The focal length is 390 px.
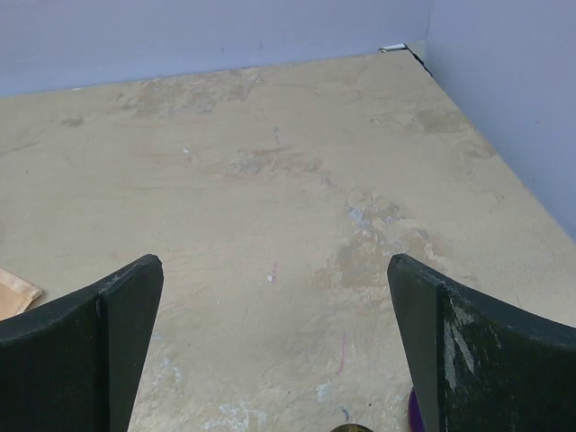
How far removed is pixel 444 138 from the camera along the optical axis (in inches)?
15.15

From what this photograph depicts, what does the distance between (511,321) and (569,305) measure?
0.235m

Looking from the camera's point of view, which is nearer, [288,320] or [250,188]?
[288,320]

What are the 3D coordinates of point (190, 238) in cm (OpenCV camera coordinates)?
(-7.6, 1.8, 30.1)

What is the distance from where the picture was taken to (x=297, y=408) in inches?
8.70

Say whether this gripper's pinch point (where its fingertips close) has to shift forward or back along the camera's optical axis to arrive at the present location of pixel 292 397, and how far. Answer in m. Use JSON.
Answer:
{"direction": "forward", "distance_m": 0.076}

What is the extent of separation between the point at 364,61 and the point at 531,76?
19.2cm

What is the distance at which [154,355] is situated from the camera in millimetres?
240

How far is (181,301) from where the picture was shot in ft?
0.869

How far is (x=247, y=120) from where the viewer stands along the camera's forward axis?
0.404 meters

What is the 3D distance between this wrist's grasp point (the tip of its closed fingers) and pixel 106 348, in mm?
67

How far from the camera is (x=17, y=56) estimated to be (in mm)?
438

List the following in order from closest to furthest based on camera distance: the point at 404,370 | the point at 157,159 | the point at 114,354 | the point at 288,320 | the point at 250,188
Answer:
the point at 114,354, the point at 404,370, the point at 288,320, the point at 250,188, the point at 157,159

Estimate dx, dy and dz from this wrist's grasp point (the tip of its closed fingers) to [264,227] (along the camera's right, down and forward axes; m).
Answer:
(-0.014, -0.009, 0.159)

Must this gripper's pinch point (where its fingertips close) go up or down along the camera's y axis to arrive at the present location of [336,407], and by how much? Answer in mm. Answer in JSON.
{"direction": "down", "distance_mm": 92}

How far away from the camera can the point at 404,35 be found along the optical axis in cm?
51.8

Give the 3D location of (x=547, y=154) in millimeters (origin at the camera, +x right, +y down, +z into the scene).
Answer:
(229, -54, 348)

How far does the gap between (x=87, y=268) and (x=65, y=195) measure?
0.285ft

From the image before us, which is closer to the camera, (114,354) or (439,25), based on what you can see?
(114,354)

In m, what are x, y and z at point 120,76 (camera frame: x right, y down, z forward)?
(-0.208, -0.171, 0.478)

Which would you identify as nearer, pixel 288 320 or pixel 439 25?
pixel 288 320

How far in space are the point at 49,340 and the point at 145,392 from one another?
0.174m

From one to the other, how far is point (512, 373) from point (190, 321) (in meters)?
0.216

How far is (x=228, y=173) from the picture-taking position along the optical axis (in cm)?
35.0

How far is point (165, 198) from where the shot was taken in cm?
32.9

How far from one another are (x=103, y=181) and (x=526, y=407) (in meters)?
0.349

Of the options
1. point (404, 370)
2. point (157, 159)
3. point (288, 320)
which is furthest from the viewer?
point (157, 159)
